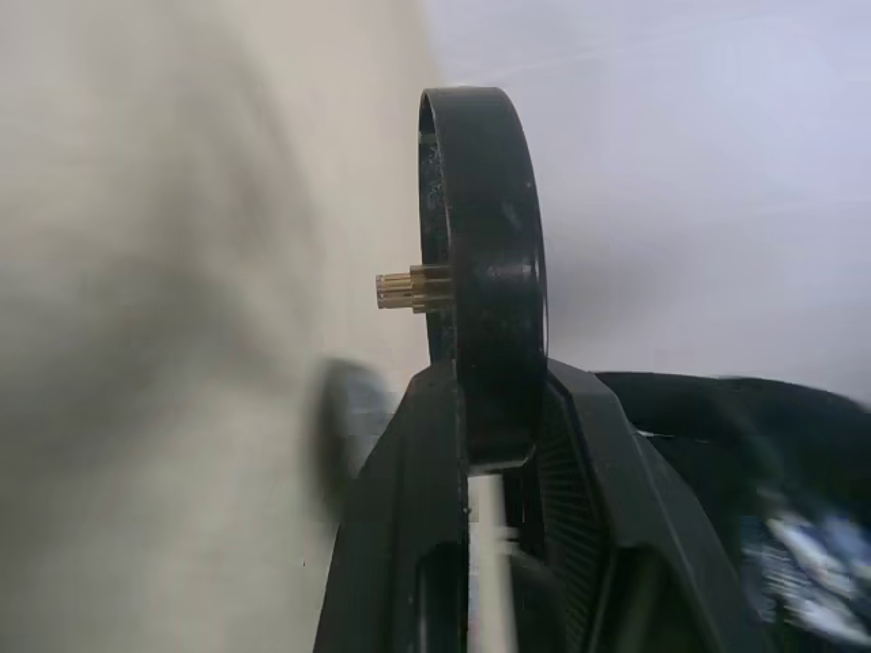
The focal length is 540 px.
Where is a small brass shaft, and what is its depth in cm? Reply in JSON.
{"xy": [422, 289], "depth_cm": 12.4}
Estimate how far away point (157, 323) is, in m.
0.109
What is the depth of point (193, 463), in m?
0.113
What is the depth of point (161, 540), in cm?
10.0
